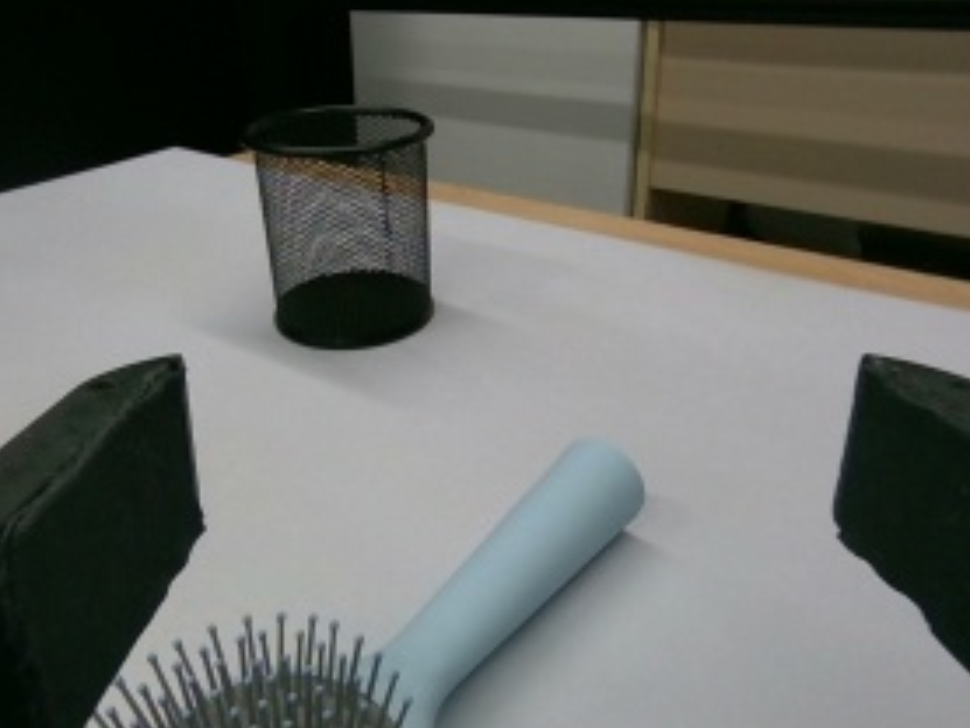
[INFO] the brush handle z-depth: 0.231 m.
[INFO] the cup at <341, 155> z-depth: 0.323 m.
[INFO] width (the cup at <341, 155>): 0.074 m.
